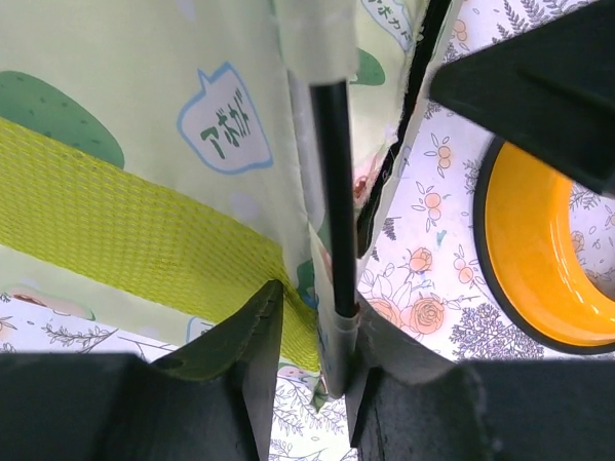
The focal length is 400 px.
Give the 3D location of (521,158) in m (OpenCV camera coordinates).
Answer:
(0.152, -0.051, 0.282)

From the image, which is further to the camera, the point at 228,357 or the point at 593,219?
the point at 593,219

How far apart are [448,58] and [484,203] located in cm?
11.0

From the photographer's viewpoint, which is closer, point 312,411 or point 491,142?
point 312,411

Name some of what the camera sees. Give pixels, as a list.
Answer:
- thin black pole (333, 193)

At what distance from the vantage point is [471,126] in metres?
0.296

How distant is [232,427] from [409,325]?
23.5 cm

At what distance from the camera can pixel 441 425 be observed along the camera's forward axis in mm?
42

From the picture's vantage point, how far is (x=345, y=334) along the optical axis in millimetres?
102

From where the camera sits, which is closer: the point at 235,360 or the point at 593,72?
the point at 235,360

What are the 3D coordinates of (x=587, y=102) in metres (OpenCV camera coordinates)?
(0.091, -0.042, 0.128)

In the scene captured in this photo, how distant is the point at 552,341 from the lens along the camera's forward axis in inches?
12.07

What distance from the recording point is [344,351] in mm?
107

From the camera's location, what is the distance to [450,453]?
40mm

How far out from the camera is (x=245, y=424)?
0.071m

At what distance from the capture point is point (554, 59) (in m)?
0.133

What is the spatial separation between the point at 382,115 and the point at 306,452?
0.715 feet

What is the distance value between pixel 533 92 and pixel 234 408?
0.140 meters
